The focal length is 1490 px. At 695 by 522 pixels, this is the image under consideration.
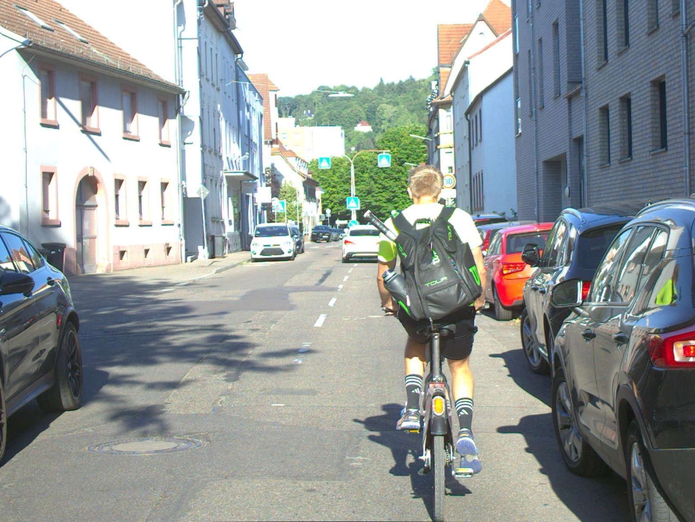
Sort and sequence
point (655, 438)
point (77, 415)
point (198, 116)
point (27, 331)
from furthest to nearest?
1. point (198, 116)
2. point (77, 415)
3. point (27, 331)
4. point (655, 438)

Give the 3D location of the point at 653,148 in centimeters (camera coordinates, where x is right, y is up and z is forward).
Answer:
(565, 206, 2753)

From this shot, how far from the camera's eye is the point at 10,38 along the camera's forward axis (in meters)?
42.2

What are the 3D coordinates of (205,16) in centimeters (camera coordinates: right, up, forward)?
(-570, 975, 5966)

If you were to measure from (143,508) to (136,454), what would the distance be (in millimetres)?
1816

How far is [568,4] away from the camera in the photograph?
39366mm

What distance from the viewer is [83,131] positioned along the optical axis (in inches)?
1821

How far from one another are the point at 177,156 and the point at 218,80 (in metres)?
12.9

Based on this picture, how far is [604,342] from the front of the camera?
25.3 feet

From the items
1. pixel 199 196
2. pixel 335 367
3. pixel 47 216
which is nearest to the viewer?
pixel 335 367

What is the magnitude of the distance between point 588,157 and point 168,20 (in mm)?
24943

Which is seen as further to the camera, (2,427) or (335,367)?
(335,367)

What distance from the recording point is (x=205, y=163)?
5999cm

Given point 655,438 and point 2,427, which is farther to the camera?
point 2,427

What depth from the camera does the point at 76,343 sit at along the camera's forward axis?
12.2 metres

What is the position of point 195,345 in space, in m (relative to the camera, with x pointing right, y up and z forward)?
(-1.90, -1.04, 18.51)

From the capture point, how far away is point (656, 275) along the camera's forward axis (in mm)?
6967

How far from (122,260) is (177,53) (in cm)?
1132

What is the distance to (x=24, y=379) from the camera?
33.2ft

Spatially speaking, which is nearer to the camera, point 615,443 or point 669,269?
point 669,269

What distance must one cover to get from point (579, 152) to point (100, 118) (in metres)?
17.0

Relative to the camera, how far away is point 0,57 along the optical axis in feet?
139

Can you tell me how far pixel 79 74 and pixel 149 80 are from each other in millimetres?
6805
